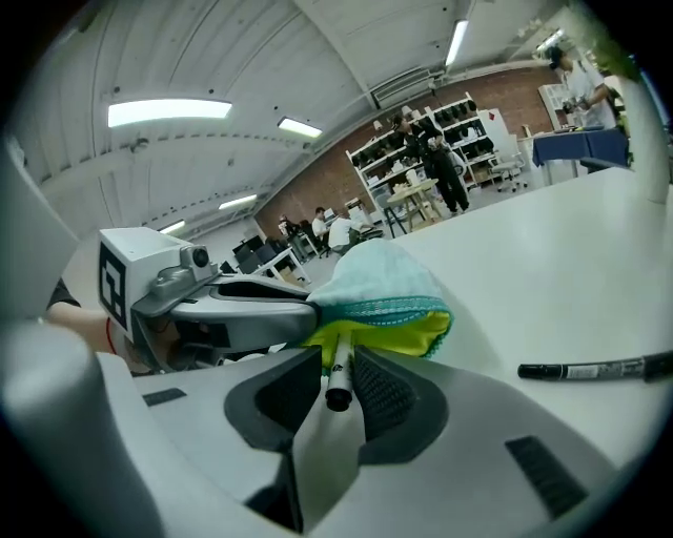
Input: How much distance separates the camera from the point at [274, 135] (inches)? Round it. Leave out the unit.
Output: 98
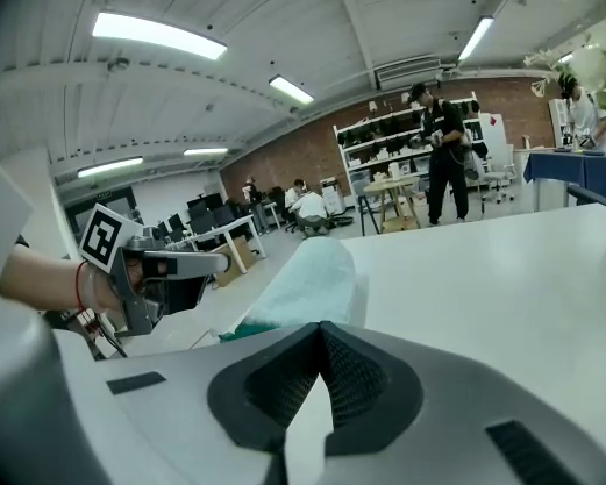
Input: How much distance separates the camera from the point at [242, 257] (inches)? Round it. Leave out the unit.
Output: 105
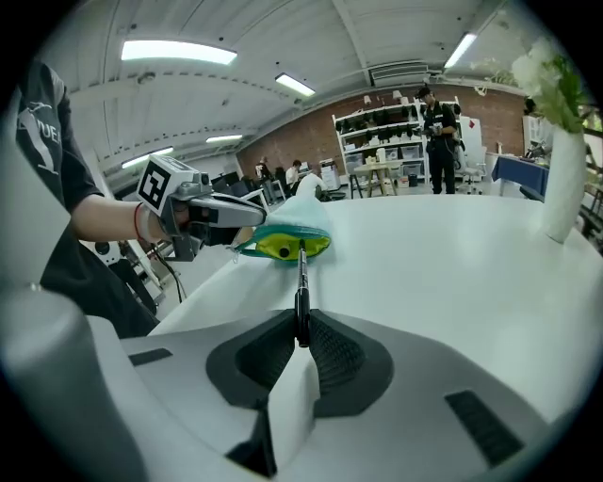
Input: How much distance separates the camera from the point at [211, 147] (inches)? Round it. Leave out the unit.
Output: 150
